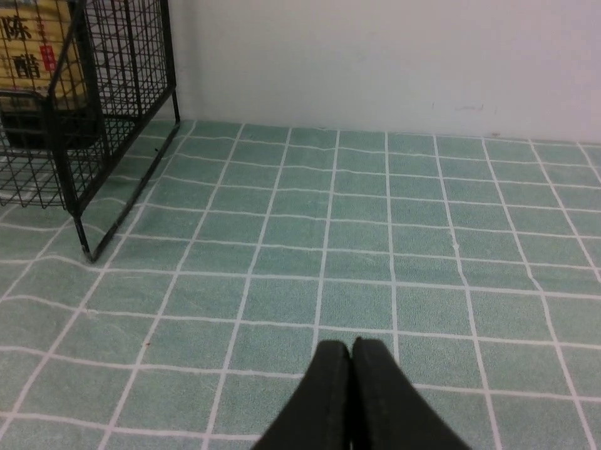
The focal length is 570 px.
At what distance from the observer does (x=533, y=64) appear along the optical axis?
0.519m

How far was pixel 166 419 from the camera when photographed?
0.287 metres

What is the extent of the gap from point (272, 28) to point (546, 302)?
339 millimetres

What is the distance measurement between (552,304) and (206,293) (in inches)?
8.78

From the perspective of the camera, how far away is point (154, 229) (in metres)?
0.427

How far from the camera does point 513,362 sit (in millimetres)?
317

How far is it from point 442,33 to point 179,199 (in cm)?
27.6

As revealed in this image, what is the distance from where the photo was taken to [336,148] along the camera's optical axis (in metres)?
0.544

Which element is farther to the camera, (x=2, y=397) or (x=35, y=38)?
(x=35, y=38)

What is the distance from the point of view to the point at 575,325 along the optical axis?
1.122ft

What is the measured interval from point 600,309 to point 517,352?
7.5cm

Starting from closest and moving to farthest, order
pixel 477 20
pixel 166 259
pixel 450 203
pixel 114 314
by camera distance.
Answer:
pixel 114 314
pixel 166 259
pixel 450 203
pixel 477 20

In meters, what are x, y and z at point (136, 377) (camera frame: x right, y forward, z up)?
(-0.088, 0.310, -0.082)

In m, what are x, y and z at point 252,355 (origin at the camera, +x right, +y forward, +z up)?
(-0.027, 0.323, -0.074)

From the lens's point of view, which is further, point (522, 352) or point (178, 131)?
point (178, 131)

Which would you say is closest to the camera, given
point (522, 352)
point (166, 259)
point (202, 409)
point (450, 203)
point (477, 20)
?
point (202, 409)

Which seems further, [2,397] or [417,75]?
[417,75]

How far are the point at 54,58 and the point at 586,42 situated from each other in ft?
1.443

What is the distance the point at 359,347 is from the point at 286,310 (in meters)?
0.247

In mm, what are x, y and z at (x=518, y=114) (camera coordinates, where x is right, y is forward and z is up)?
(213, 549, 109)

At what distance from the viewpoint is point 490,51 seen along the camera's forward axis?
0.516 meters

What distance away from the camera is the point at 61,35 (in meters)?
0.407

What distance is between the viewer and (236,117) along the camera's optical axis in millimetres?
585
